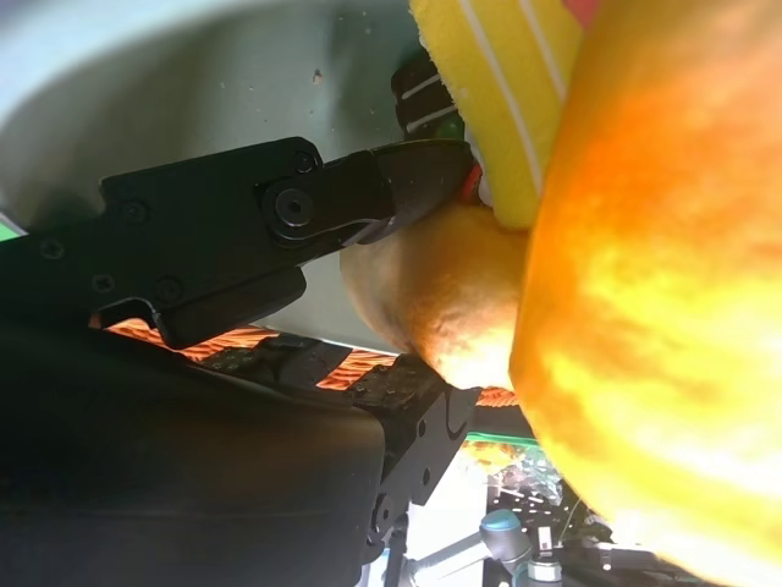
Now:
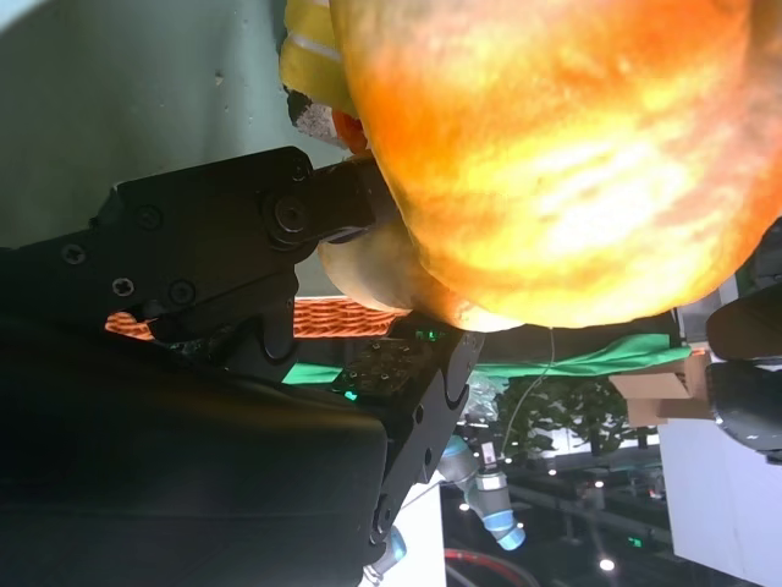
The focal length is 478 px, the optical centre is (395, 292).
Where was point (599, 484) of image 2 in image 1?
out of view
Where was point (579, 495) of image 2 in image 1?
out of view
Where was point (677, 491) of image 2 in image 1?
out of view
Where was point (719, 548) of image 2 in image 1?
out of view
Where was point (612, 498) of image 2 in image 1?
out of view
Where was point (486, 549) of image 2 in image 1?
out of view
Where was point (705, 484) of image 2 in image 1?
out of view
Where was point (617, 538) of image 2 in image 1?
out of view
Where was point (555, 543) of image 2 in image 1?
out of view
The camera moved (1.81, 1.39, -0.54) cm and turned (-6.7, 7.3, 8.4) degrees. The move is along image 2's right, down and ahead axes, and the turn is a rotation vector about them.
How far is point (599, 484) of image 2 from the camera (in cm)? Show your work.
Same point in image 1: out of view, so can't triangulate
Depth by eye ≈ 543.1 cm
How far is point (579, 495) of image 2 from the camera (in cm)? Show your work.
Same point in image 1: out of view, so can't triangulate
Depth by eye ≈ 550.5 cm
